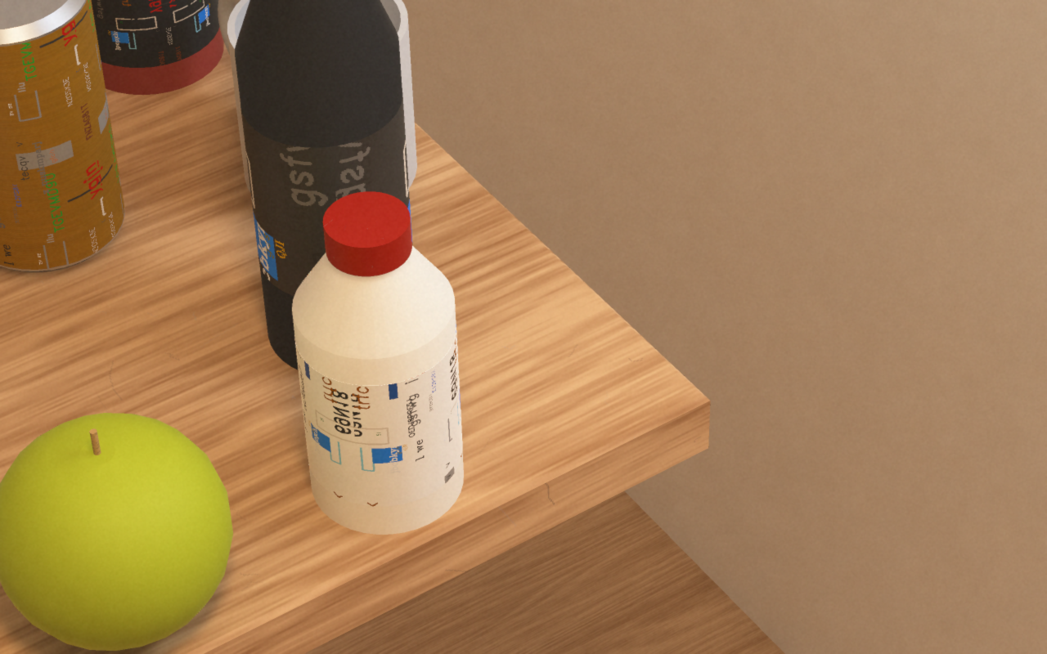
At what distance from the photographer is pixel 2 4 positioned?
99.1 centimetres

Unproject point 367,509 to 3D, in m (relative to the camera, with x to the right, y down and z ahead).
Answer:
(-0.057, 0.067, 0.940)

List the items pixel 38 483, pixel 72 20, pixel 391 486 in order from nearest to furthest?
pixel 38 483
pixel 391 486
pixel 72 20

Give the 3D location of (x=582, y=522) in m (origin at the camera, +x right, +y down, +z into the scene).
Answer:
(0.042, 0.139, 1.824)

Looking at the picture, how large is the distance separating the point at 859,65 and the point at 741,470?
15.12 inches

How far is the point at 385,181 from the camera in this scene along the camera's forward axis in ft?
3.14

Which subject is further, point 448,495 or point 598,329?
point 598,329

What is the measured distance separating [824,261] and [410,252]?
0.64 meters

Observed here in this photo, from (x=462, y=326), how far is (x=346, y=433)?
0.418 feet

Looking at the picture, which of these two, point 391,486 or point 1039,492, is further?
point 1039,492

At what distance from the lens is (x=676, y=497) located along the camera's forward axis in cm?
177.8

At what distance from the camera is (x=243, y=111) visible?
0.95 m

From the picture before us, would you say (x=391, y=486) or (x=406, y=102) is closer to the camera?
(x=391, y=486)

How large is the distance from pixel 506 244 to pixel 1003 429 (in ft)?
1.43

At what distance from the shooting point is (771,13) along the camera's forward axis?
4.687ft

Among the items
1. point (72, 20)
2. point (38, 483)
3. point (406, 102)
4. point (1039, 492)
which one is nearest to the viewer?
point (38, 483)

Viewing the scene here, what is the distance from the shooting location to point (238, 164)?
111.0 centimetres

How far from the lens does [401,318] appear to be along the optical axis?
2.913 feet

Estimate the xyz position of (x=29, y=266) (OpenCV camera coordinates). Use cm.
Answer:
(-20.2, -2.5, 105.3)

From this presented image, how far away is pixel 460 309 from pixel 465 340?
0.061ft

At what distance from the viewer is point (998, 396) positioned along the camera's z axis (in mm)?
1389

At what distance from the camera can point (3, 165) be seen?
1018 millimetres

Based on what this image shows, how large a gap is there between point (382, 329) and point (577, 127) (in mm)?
812
